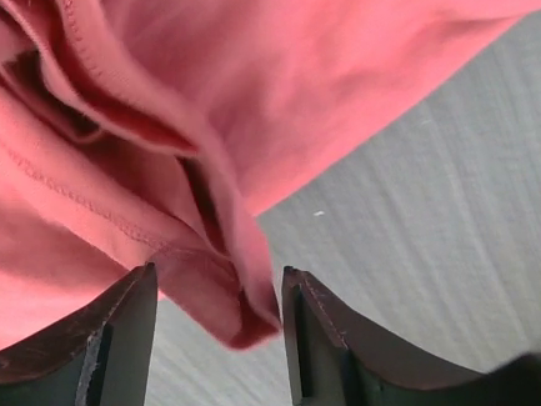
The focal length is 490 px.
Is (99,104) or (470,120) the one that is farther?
(470,120)

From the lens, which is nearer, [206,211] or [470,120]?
[206,211]

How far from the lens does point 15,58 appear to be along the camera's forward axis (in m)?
0.11

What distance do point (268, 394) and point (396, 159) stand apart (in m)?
0.14

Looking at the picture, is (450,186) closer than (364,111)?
No

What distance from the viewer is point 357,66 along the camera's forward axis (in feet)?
0.63

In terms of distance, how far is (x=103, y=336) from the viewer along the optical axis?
0.09m

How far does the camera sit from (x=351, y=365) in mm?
77

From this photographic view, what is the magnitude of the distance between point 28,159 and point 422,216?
19.0 cm

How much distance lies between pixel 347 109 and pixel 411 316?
0.14 metres

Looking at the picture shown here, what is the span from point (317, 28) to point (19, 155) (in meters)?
0.11

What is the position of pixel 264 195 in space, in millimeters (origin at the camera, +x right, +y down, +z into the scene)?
(-3, -3, 197)

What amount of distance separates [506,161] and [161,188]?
0.19 meters

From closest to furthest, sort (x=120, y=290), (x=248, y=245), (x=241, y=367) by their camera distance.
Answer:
1. (x=120, y=290)
2. (x=248, y=245)
3. (x=241, y=367)

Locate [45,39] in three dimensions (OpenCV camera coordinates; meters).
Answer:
(-0.051, -0.037, 0.109)

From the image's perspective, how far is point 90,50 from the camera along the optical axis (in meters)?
0.11

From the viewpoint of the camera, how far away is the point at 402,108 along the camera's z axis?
20.6 cm

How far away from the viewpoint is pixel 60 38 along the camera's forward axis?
0.11m

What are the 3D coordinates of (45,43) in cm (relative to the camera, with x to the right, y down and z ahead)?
(-5.1, -3.7, 10.8)

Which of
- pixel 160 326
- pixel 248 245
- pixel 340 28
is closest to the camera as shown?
pixel 248 245

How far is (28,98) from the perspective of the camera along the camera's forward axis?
119 millimetres

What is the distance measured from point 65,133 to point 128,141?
0.73 inches

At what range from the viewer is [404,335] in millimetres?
279
